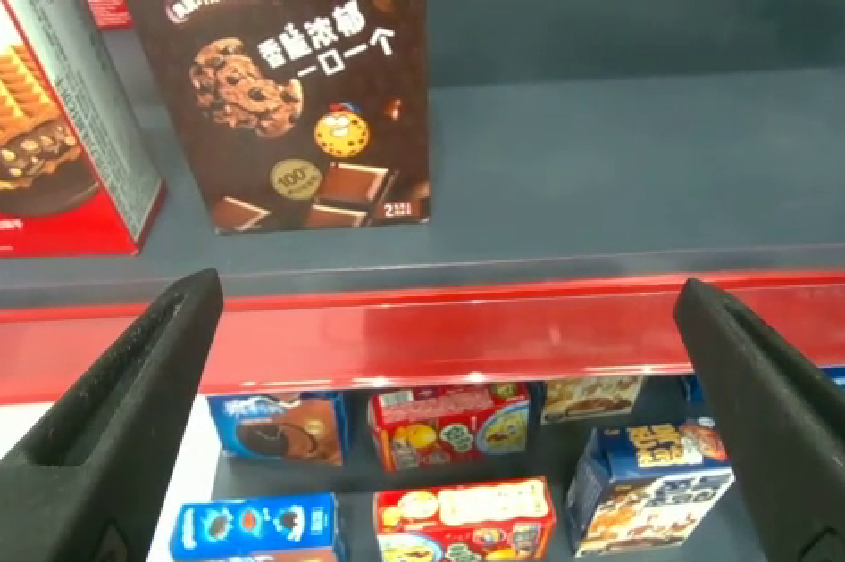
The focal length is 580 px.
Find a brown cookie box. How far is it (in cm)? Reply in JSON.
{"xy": [304, 107], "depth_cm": 19.3}
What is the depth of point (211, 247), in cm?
22.8
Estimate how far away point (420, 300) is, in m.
0.214
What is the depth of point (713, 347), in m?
0.111
